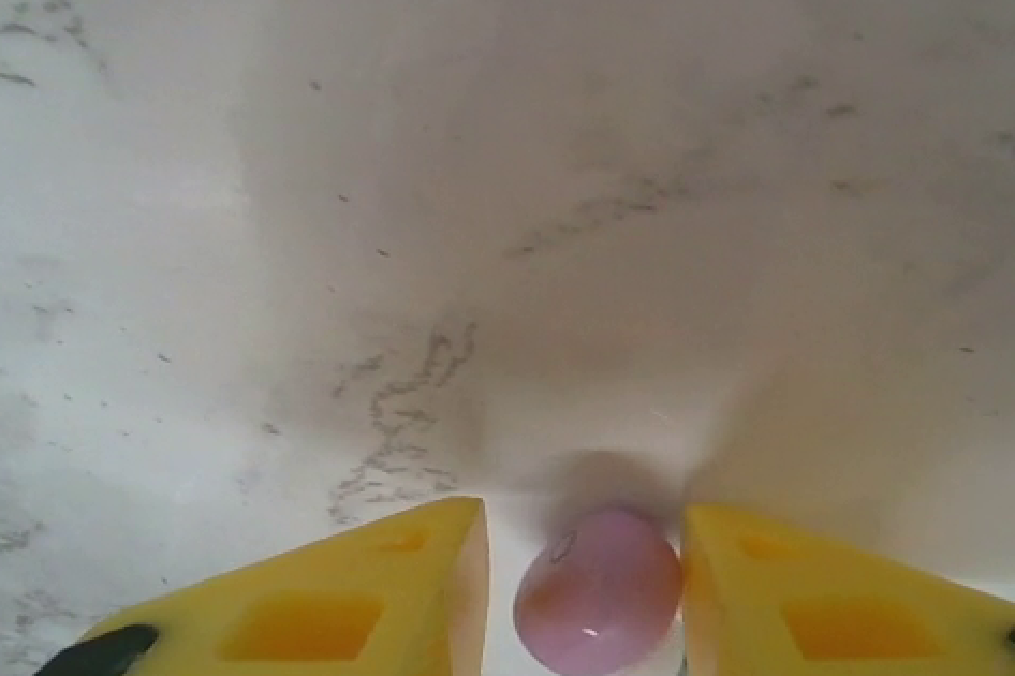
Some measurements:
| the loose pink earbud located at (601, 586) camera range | 8.7 cm |
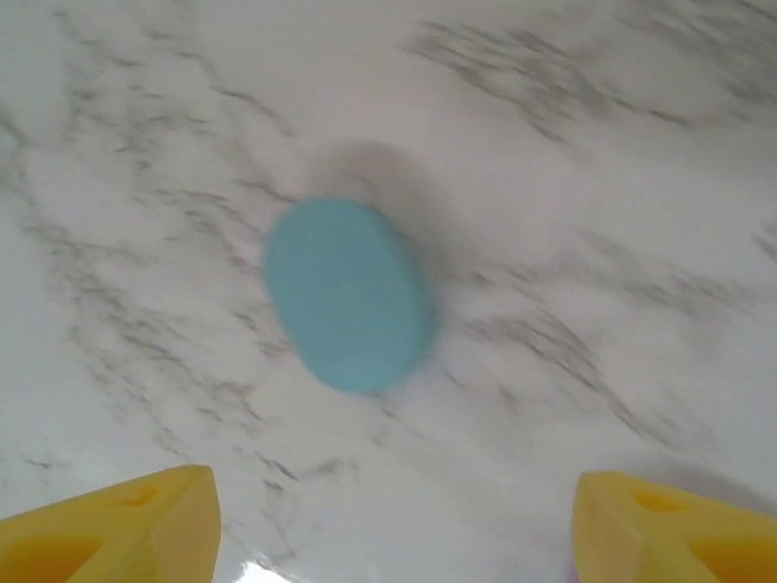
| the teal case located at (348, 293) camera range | 17.8 cm |
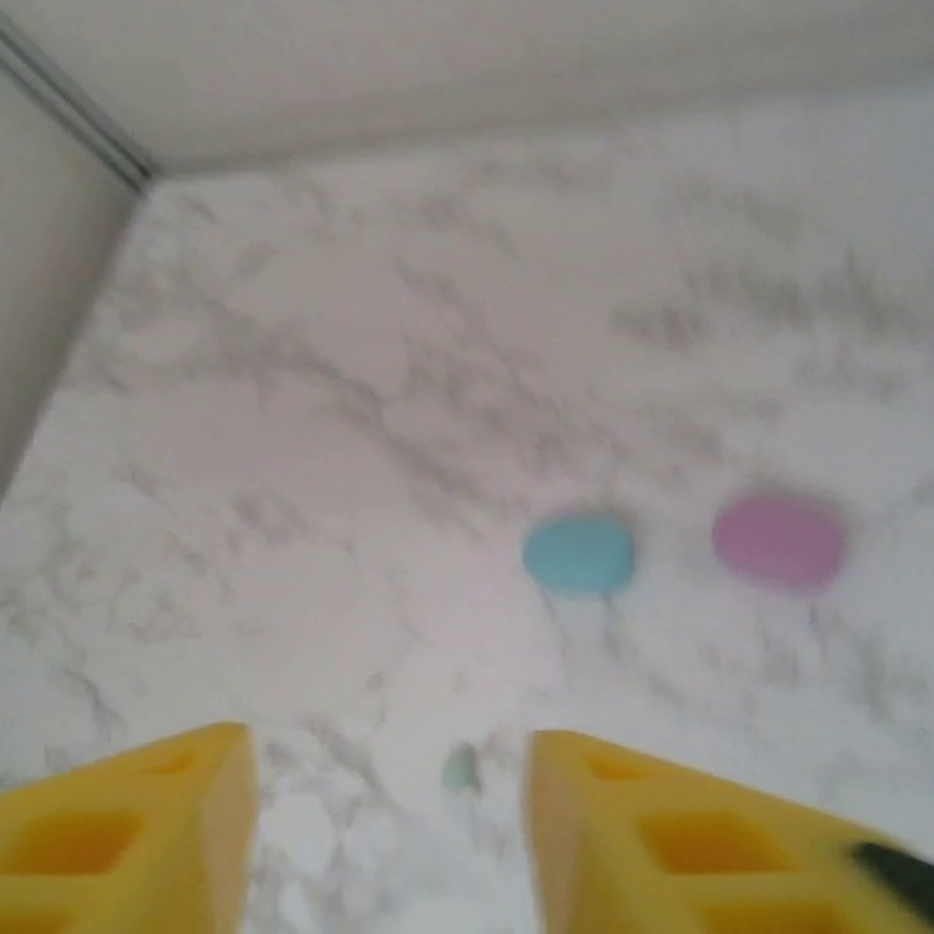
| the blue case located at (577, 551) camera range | 43.0 cm |
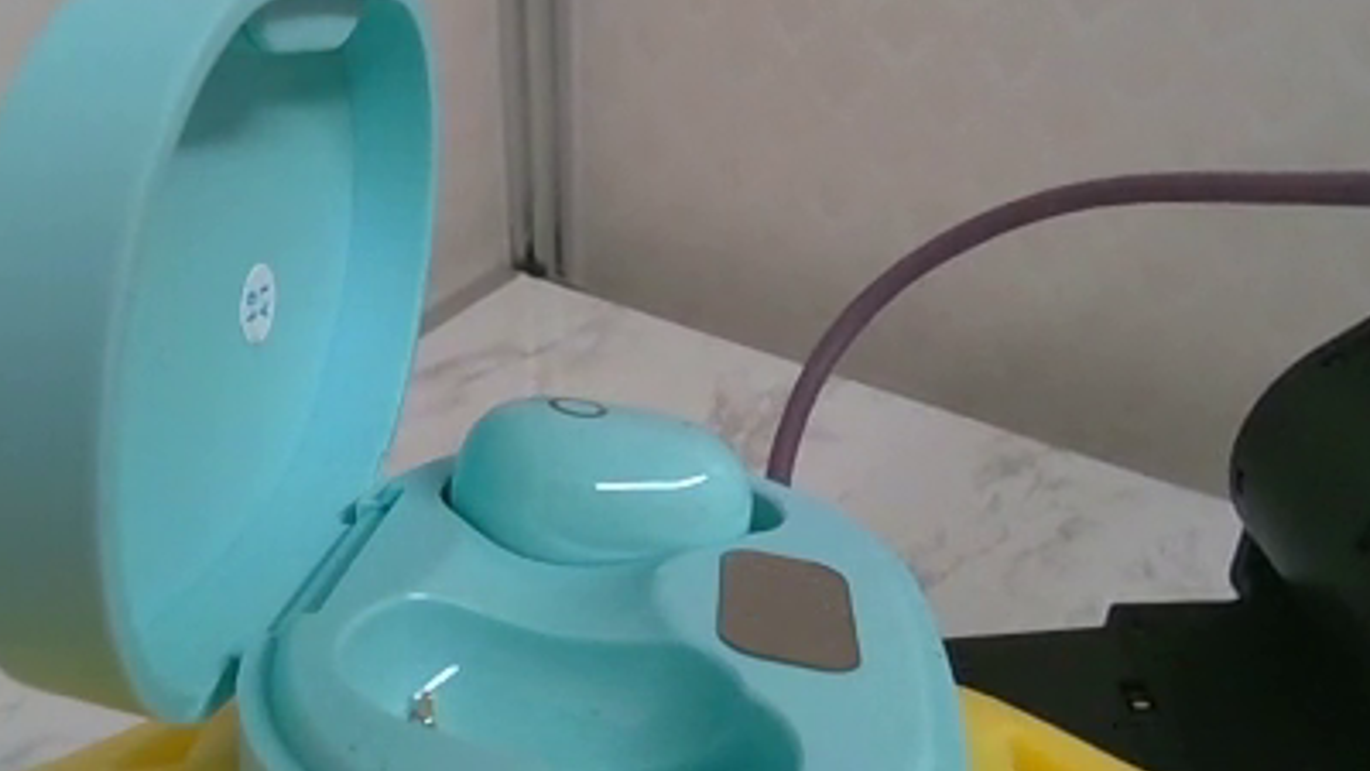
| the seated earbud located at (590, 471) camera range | 8.9 cm |
